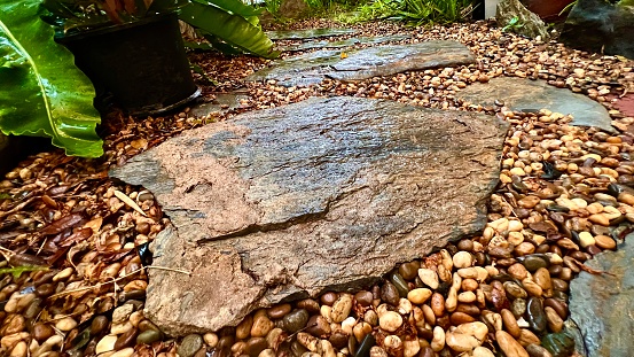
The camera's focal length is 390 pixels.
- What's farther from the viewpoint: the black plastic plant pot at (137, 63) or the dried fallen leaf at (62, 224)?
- the black plastic plant pot
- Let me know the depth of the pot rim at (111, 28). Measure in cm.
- 63.1 centimetres
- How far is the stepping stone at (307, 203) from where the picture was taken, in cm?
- 48.3 centimetres
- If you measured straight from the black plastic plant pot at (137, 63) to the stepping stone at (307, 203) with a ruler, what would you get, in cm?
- 43.2 centimetres
